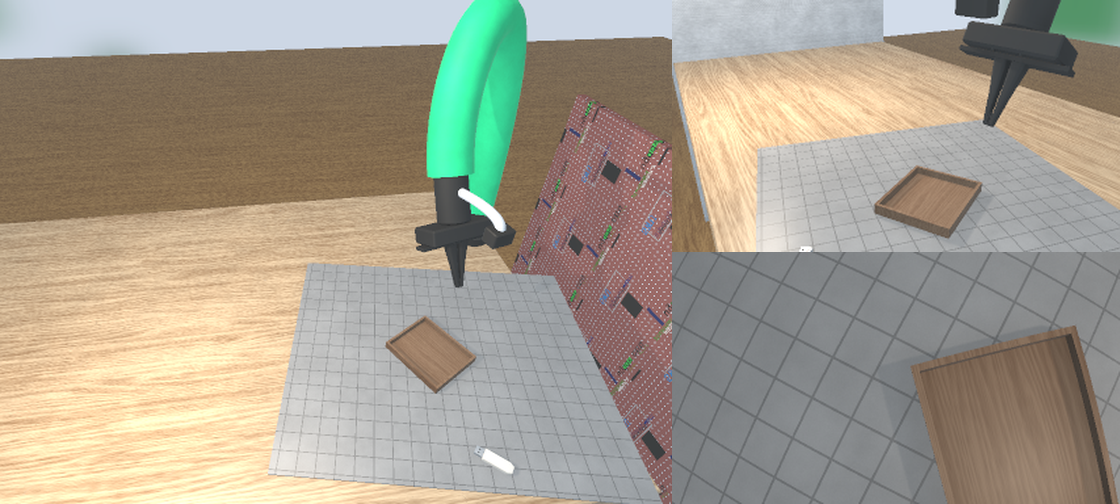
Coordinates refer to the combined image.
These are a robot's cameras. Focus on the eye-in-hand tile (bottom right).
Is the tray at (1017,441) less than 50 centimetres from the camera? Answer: Yes.
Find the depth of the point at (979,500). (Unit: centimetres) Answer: 22.6 centimetres.
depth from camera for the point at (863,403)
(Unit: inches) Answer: 9.4 inches.
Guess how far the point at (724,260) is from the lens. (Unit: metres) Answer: 0.254 metres.
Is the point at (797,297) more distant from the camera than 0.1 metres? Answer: Yes.
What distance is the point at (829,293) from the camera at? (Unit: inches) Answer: 9.7 inches.
